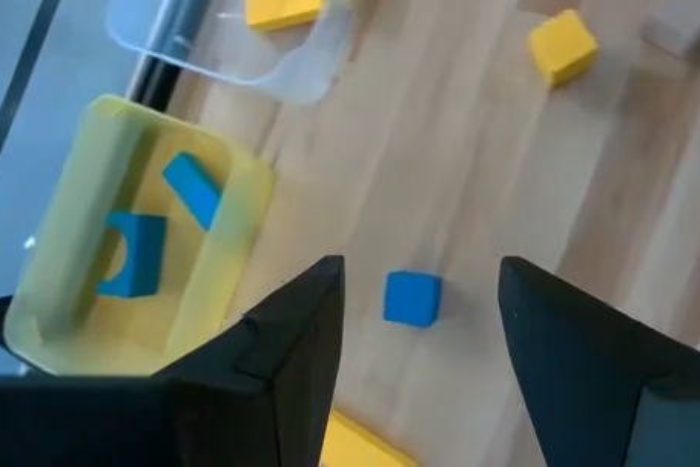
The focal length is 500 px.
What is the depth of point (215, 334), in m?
0.360
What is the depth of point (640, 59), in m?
0.308
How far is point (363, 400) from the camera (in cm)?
32.9
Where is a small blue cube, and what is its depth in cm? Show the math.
Location: (412, 298)
Edges: (385, 294), (439, 302)
Size in pixels = √((439 − 385)² + (302 − 294)²) = 55 px
Actual size ≈ 3.4 cm
Distance from the camera = focal length × actual size / size in pixels = 500 × 3.4 / 55 = 30.9 cm
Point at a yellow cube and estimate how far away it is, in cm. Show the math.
Location: (564, 46)
Edges: (545, 20), (578, 75)
Size in pixels = √((578 − 545)² + (75 − 20)²) = 64 px
Actual size ≈ 3.9 cm
Distance from the camera = focal length × actual size / size in pixels = 500 × 3.9 / 64 = 30.5 cm
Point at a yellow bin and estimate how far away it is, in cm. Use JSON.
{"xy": [122, 245], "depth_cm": 39.2}
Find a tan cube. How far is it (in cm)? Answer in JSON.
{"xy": [682, 16], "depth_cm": 27.9}
